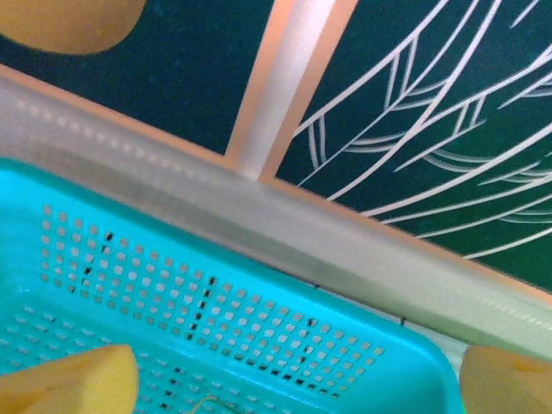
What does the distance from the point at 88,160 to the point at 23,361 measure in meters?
0.165

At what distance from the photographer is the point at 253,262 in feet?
0.868

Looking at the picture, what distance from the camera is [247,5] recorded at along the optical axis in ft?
0.743

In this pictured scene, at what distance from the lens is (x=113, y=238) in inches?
10.42

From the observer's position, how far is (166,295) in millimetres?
286

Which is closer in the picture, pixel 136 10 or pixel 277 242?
pixel 136 10

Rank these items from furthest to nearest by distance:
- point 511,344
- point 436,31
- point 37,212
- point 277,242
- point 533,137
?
point 511,344 > point 277,242 > point 37,212 > point 533,137 > point 436,31

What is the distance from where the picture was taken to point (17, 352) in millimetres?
276

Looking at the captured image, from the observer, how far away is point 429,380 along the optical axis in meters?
0.259

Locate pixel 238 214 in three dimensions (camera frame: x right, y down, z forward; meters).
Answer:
(-0.033, 0.007, 0.352)

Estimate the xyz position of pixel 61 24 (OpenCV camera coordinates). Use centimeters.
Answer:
(-13.8, -11.8, 26.2)

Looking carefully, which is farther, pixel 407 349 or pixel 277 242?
pixel 277 242

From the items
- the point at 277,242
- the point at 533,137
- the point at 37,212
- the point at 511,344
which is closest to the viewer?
the point at 533,137

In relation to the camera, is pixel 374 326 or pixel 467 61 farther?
pixel 374 326

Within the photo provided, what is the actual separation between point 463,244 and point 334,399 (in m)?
0.165

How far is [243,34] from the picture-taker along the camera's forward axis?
239 millimetres

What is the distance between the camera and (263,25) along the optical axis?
0.232 meters

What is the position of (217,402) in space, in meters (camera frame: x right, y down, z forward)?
(-0.045, 0.149, 0.297)

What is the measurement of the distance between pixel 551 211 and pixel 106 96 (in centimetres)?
33.3

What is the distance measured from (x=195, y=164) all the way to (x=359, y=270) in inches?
6.99

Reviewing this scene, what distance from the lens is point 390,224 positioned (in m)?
0.319

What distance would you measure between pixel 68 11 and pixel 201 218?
185 mm

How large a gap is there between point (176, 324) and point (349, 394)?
146 millimetres
